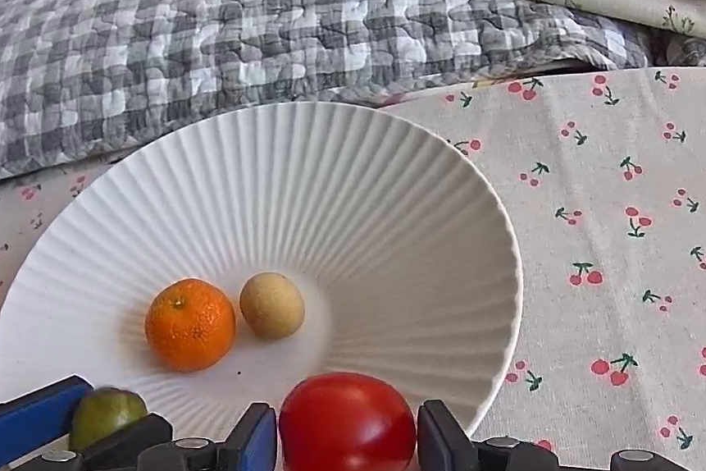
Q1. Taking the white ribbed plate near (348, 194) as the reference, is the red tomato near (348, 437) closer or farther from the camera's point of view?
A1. closer

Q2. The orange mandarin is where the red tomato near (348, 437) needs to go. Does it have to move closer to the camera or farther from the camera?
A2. farther

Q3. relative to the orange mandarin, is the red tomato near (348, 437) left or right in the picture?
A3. right

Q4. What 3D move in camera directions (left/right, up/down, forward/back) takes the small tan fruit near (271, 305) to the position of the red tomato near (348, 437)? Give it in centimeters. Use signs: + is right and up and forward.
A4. +3.0, -2.2, -10.9

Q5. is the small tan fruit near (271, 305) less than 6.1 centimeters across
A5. Yes.

